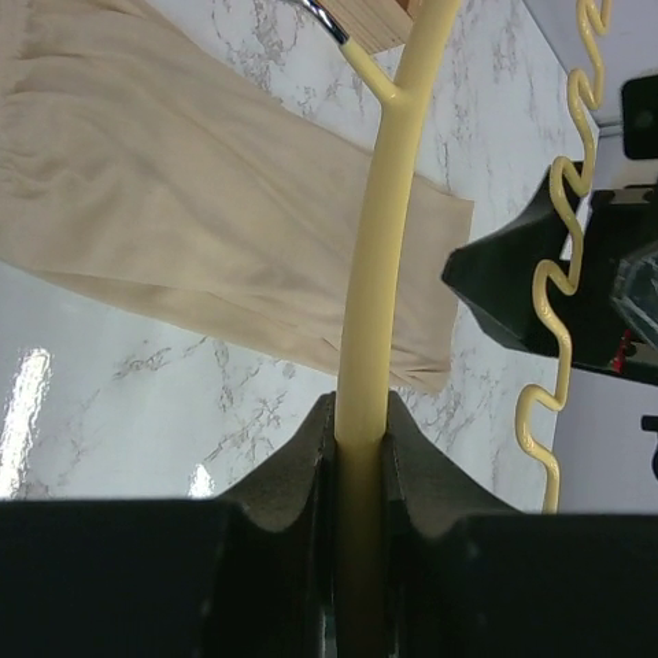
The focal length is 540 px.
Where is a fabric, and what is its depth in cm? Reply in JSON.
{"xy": [104, 158], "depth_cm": 28.4}
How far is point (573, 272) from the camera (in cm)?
25.5
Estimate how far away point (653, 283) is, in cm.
15.9
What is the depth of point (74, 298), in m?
0.306
